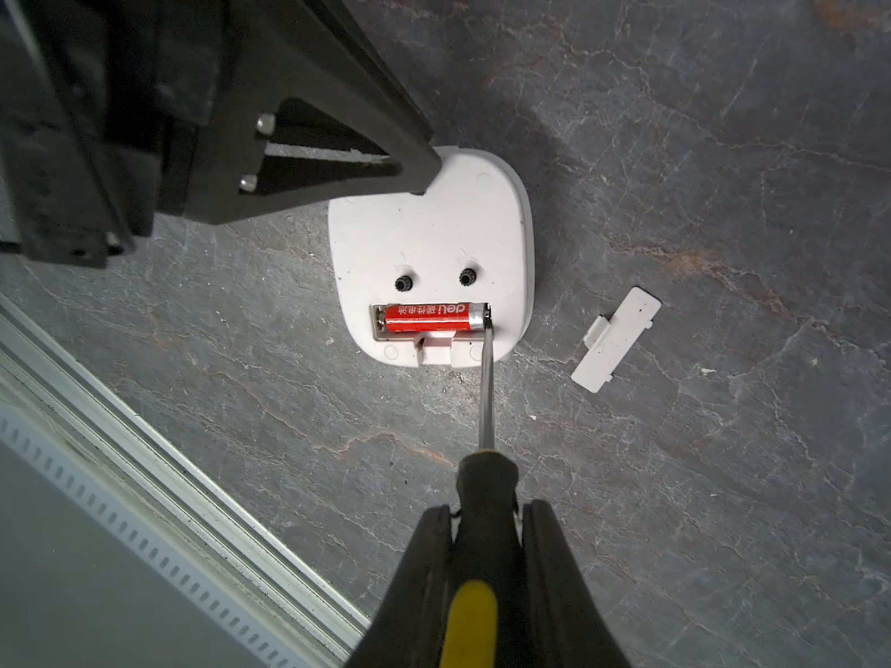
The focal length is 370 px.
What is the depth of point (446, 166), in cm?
15.7
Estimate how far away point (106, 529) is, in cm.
32.4
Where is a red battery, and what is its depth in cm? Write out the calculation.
Pixel: (401, 318)
Endpoints: (378, 319), (484, 316)
Size in pixels = √((484 - 378)² + (319 - 316)²) = 106 px
Physical size ≈ 5.2 cm
Depth = focal length × physical size / size in pixels = 370 × 5.2 / 106 = 18.2 cm
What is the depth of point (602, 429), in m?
0.220
